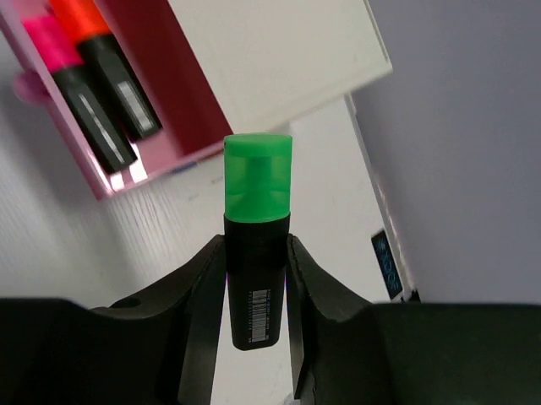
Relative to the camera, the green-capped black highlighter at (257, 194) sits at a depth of 0.123 meters.
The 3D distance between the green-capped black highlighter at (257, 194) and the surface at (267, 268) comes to 0.033 meters.
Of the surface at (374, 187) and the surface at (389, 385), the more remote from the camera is the surface at (374, 187).
